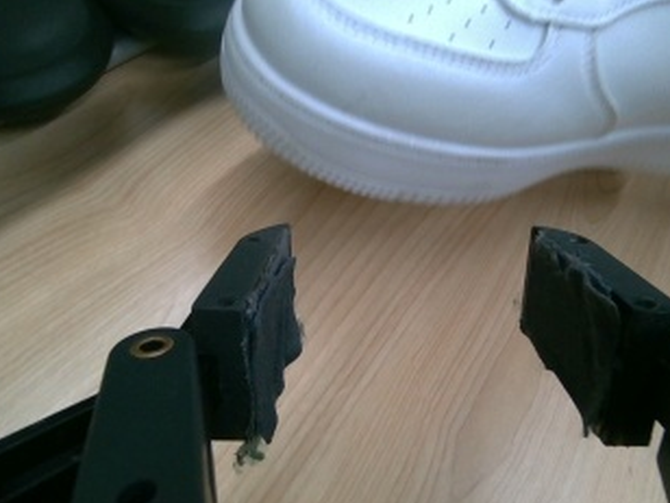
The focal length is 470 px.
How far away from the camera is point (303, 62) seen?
13.9 centimetres

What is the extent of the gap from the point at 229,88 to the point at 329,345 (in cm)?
10.3

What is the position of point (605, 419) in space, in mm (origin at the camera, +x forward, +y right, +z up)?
(74, 45, -28)

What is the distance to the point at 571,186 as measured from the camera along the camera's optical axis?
272mm

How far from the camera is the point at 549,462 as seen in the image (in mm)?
188

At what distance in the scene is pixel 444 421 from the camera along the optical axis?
187mm

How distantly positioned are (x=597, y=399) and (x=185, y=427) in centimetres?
6.4

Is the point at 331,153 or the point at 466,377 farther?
the point at 466,377

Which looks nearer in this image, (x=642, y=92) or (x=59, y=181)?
(x=642, y=92)

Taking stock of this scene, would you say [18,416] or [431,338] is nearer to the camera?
[18,416]

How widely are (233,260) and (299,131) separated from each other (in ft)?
0.251

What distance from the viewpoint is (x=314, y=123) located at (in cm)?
14.9

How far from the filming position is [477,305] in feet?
0.712

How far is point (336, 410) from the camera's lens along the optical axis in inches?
7.09

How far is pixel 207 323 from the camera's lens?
7.2 cm

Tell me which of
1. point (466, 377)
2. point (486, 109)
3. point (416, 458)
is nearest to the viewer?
point (486, 109)

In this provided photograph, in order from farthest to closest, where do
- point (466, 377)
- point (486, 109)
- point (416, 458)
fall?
point (466, 377)
point (416, 458)
point (486, 109)

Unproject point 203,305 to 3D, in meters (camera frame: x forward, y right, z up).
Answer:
(0.073, -0.020, -0.008)

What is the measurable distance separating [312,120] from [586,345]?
10.3 centimetres

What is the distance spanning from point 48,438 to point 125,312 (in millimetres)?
123

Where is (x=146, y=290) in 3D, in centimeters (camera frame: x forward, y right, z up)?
(18.6, -7.2, -1.5)

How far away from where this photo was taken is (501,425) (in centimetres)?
19.2

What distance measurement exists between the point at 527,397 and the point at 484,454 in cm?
3.4
